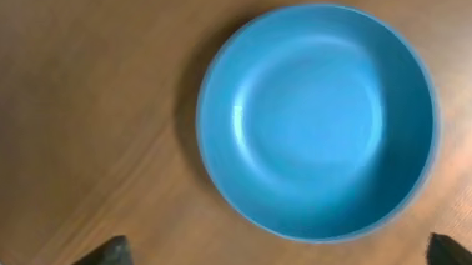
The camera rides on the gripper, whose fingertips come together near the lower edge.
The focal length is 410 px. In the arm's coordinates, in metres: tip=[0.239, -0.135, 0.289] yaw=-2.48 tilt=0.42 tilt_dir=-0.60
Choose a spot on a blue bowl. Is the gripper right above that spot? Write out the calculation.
Blue bowl: at (317, 113)
Going straight down, the gripper lands at: (314, 137)
Gap right in the image: about 0.004 m
Gap up in the image: about 0.023 m
Image right, in the arm's axes = (cos(yaw), sin(yaw)) = (cos(-2.48), sin(-2.48)) = (-0.789, -0.614)
Image up, in the arm's axes = (-sin(yaw), cos(yaw)) = (0.614, -0.789)
Move = gap right * image right + gap up * image up = 0.004 * (-0.789, -0.614) + 0.023 * (0.614, -0.789) = (0.011, -0.021) m
Target = tip + move = (0.239, -0.135) + (0.011, -0.021) = (0.250, -0.156) m
Length of the move = sqrt(0.011^2 + (-0.021)^2) = 0.024 m
Lined up (within 0.02 m)? 0.024 >= 0.02, so no
